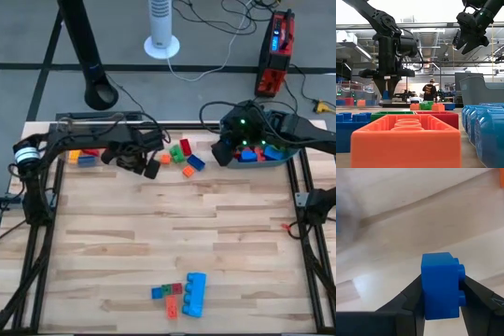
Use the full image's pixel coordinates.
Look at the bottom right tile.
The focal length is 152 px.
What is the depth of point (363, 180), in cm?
13.6
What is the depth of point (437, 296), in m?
0.08
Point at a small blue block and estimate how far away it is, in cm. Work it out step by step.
Position in the image: (439, 284)
Edge pixels: (421, 287), (458, 284)
Apparent span = √((458 − 421)² + (287 − 284)²) = 37 px
Real span ≈ 2.0 cm
Depth = focal length × real span ÷ apparent span = 152 × 2.0 ÷ 37 = 8.2 cm
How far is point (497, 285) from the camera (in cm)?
15.4
